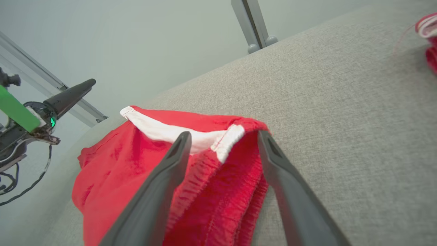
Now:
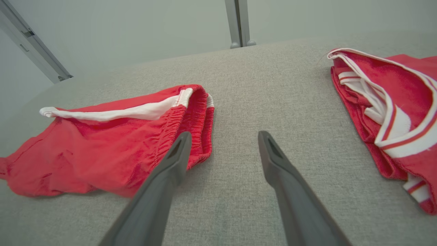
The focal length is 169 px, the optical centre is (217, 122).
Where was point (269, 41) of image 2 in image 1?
[293, 30]
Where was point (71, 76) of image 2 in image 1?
[106, 116]
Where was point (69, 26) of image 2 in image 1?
[92, 73]
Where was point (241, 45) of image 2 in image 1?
[260, 45]
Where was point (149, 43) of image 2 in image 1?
[164, 69]
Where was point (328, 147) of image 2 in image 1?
out of view
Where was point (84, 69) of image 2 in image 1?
[114, 108]
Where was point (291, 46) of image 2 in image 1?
[331, 31]
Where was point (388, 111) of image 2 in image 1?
out of view
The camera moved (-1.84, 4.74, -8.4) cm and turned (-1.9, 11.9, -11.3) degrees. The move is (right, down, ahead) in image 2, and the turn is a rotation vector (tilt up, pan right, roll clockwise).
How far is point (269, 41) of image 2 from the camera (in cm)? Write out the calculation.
Match in image 1: (293, 30)
Lens distortion: small
With the camera's turn undone = (293, 30) rotated by (1.9, -11.9, 11.3) degrees = (271, 43)
Disparity in x = 271 - 269 = 2 px, too small to triangulate
Depth ≈ 69.6 cm
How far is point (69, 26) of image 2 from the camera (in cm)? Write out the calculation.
Match in image 1: (92, 73)
Lens distortion: too large to triangulate
Depth ≈ 76.6 cm
